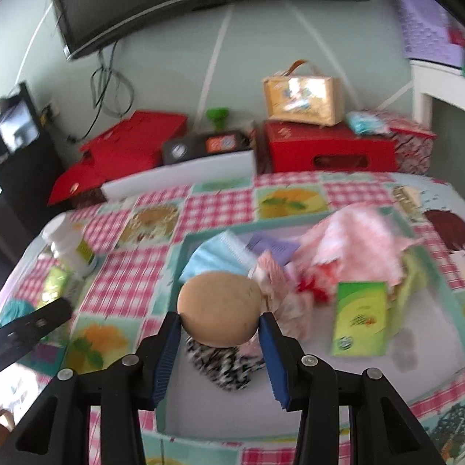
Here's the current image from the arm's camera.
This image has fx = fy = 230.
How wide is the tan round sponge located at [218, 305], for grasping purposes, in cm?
4.5 centimeters, roughly.
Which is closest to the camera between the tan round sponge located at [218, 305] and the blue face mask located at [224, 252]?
The tan round sponge is nearer.
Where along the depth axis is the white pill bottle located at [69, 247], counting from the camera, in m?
It's roughly 0.296 meters from the lens.
